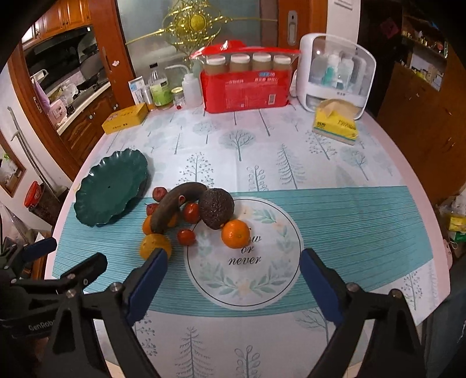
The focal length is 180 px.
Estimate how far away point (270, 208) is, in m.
0.33
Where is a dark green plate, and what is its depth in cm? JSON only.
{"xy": [110, 184], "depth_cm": 37.9}
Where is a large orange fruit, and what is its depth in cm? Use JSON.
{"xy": [235, 231], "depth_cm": 26.4}
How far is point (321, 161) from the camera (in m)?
0.39
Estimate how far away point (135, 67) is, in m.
0.50
